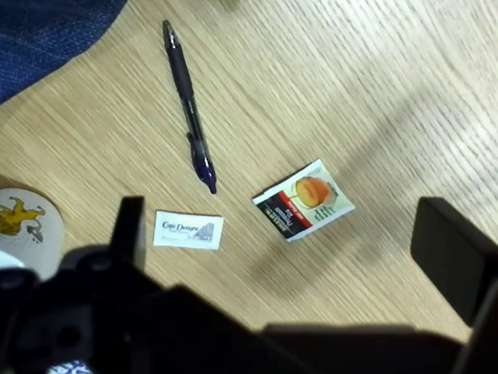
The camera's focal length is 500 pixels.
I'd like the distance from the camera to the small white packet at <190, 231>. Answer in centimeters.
42.5 cm.
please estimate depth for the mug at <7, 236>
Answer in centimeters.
35.0 cm.
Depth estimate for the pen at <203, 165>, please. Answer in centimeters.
38.6 cm.
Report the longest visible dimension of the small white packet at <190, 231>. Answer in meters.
0.057 m.
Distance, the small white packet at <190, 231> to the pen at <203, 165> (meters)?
0.070 m.
